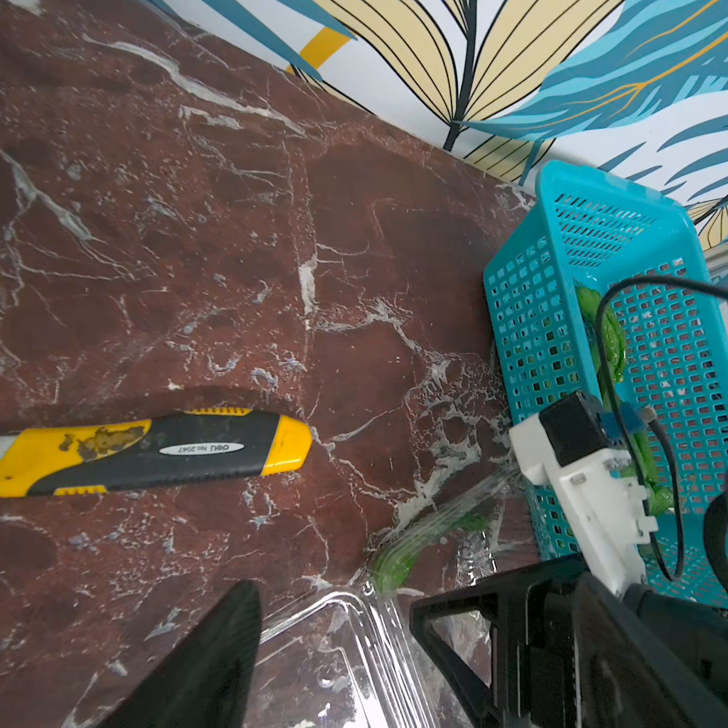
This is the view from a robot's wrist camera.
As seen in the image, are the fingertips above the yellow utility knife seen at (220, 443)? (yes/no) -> No.
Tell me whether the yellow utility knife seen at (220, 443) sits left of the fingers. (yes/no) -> Yes
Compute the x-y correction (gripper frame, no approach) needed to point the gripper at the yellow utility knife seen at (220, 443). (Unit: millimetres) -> It's 102 mm to the left and 43 mm down.
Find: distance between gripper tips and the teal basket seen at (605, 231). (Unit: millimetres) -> Looks like 405 mm.
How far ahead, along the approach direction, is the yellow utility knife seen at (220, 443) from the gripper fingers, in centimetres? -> Looks like 11.0 cm.
